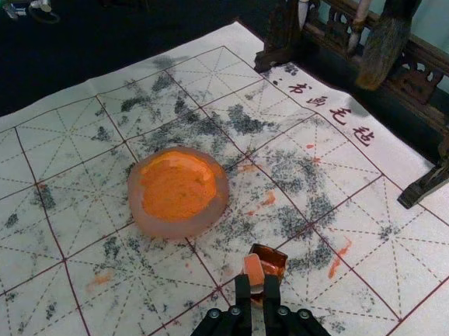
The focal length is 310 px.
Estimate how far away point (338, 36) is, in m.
0.332
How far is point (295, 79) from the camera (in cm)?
39.7
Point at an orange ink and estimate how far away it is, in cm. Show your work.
Pixel: (179, 181)
Edges: (143, 186), (215, 186)
Apparent span = 215 − 143 = 72 px
True span ≈ 6.9 cm
Depth = focal length × true span / apparent span = 310 × 6.9 / 72 = 29.7 cm
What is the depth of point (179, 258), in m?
0.262
